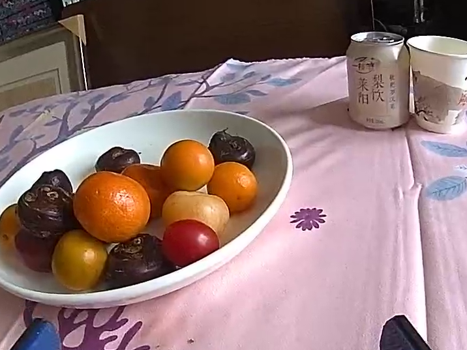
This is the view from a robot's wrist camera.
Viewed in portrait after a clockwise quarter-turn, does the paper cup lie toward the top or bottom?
Bottom
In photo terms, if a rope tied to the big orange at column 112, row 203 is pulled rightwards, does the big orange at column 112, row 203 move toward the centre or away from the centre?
Toward the centre
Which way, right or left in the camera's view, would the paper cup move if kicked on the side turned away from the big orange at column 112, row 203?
Left
